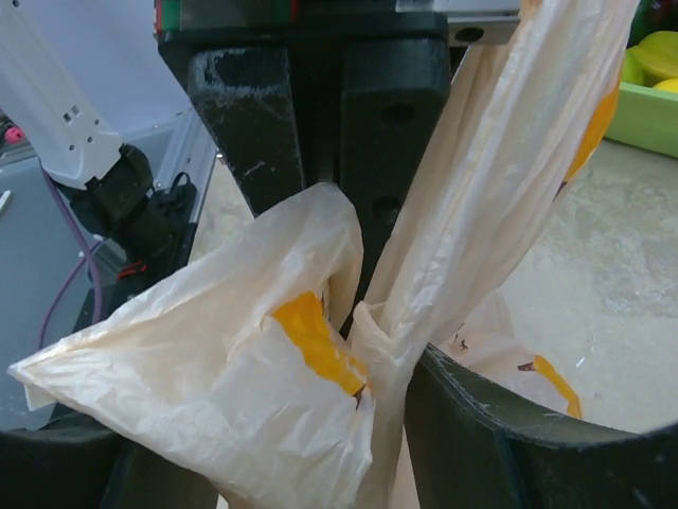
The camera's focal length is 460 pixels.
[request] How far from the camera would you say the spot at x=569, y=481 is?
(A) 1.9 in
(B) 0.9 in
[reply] (A) 1.9 in
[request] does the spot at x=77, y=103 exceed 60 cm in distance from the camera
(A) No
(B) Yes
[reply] (A) No
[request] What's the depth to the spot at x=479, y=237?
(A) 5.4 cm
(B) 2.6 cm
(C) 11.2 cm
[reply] (C) 11.2 cm
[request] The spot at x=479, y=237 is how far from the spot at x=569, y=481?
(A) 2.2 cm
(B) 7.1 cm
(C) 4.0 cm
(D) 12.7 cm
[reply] (B) 7.1 cm
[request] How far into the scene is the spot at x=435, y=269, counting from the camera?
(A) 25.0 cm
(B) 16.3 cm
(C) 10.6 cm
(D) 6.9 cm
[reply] (C) 10.6 cm
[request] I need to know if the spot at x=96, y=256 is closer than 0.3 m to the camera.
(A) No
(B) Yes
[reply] (A) No
